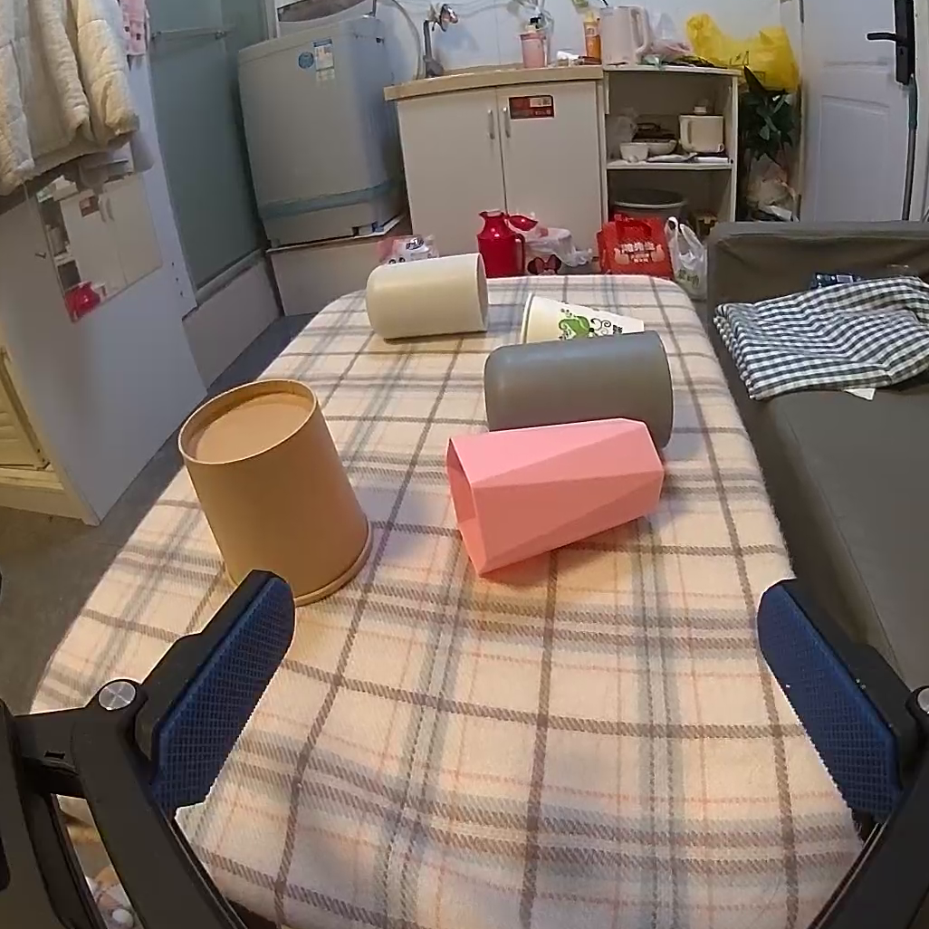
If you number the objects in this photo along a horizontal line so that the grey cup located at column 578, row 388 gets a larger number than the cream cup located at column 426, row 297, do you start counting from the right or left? Left
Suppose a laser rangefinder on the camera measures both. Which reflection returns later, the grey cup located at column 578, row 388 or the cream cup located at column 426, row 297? The cream cup
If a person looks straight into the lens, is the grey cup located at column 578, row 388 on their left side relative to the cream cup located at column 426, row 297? Yes
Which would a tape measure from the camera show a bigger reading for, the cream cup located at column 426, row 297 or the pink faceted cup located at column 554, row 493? The cream cup
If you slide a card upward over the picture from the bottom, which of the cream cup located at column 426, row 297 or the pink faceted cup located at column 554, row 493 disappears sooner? The pink faceted cup
